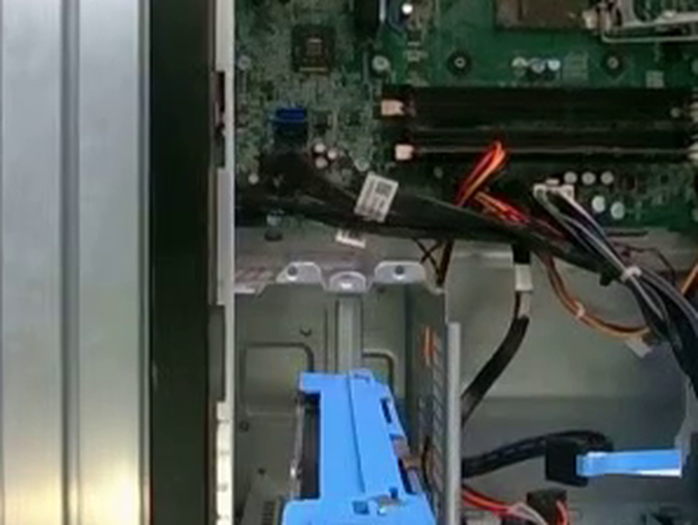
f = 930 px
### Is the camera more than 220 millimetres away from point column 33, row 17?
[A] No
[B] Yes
[B]

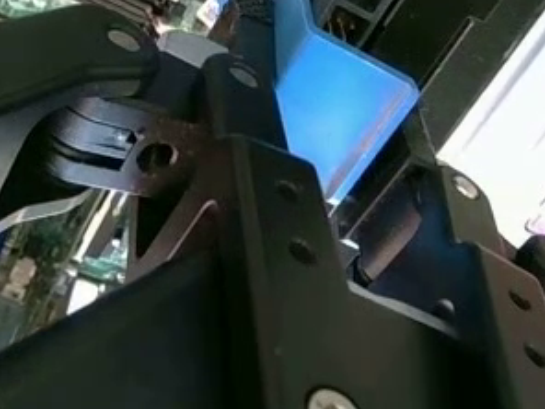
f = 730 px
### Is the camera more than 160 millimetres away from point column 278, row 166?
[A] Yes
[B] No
[B]

